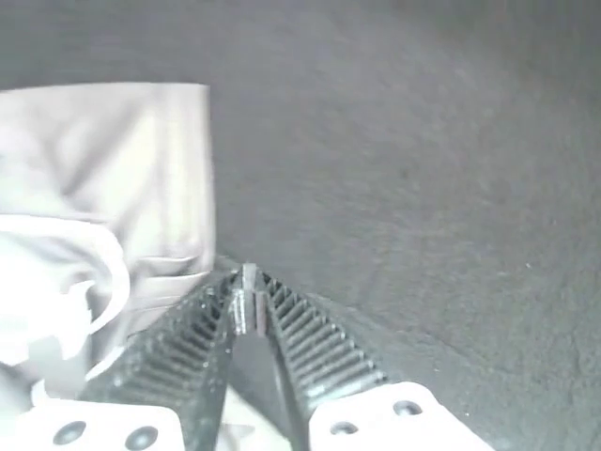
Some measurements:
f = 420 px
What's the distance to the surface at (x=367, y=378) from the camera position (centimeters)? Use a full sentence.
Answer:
Along the camera's viewing axis, the surface at (x=367, y=378) is 8.6 centimeters out.
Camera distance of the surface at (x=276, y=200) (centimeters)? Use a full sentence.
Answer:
The depth of the surface at (x=276, y=200) is 24.6 centimeters.
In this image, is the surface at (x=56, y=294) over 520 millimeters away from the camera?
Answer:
No
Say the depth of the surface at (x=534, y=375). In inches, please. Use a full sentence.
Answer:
Seen from the camera, the surface at (x=534, y=375) lies at a depth of 9.1 inches.
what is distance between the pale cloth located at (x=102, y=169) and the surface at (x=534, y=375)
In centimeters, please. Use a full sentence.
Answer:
Measured in 3D, the distance from the pale cloth located at (x=102, y=169) to the surface at (x=534, y=375) is 26.6 centimeters.
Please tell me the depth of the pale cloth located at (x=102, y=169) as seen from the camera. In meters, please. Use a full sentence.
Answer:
The estimated depth of the pale cloth located at (x=102, y=169) from the camera is 0.244 meters.
